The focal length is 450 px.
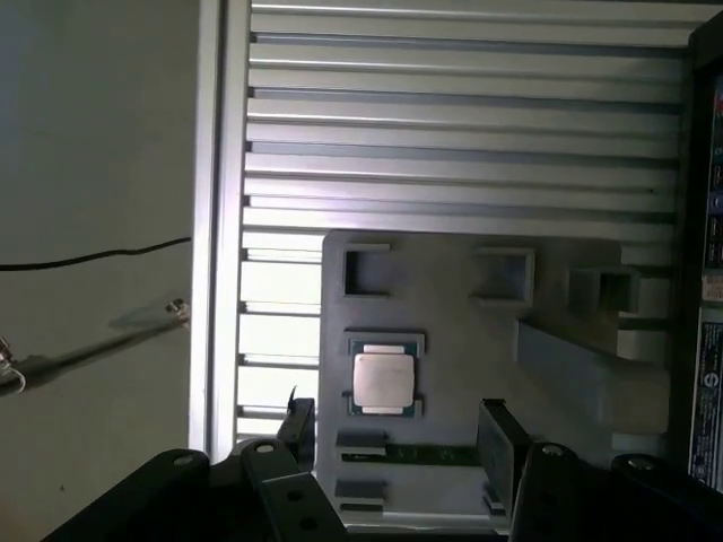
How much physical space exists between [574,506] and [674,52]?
0.362 meters

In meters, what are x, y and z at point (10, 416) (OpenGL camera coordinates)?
(-0.959, -0.380, -1.203)

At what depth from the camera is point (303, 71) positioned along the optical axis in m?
0.326

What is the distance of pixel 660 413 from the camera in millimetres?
187

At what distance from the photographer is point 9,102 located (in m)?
1.168

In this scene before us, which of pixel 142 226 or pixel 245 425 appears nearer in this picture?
pixel 245 425

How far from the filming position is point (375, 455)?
312 mm

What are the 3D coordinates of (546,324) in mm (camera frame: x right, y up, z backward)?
(134, -35, -324)

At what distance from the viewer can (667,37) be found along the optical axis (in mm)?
318

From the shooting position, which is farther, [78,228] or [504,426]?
[78,228]

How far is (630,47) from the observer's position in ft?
1.047

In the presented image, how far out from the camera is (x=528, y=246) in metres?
0.325

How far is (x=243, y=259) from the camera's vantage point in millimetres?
336

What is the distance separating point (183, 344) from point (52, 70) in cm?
80.0

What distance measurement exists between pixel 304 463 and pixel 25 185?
4.592ft

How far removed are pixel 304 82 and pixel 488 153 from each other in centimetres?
14.4

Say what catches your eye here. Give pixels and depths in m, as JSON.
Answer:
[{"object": "cpu", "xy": [381, 379], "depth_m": 0.313}]

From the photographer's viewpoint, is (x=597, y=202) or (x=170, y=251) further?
(x=170, y=251)
